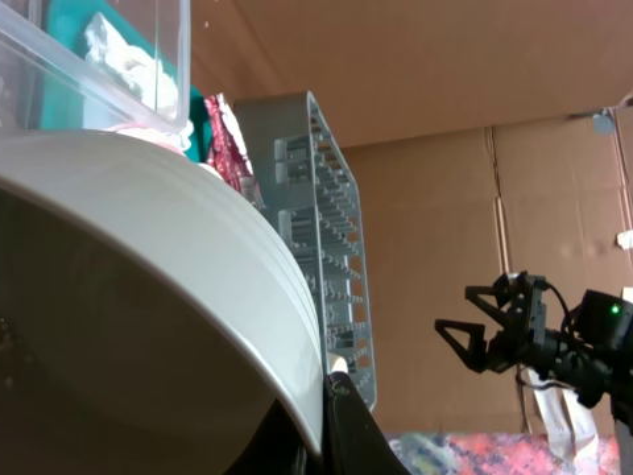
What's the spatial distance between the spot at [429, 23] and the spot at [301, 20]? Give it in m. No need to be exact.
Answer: ~0.21 m
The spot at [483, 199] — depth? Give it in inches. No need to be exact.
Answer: ~45 in
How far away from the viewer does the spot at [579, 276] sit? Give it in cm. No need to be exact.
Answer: ~106 cm
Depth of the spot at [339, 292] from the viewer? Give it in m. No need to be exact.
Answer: ~0.94 m
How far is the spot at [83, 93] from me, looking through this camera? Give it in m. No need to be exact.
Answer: ~0.16 m
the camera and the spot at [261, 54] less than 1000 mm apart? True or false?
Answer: true
